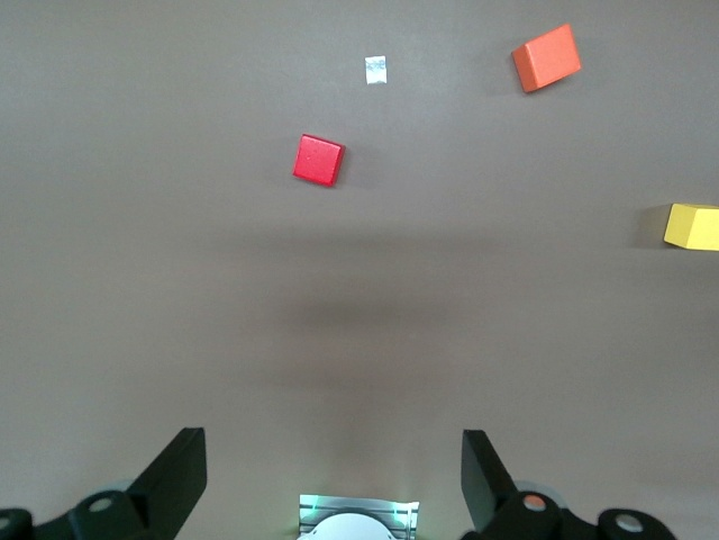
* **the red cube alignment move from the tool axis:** 4.3cm to the left, 16.6cm up
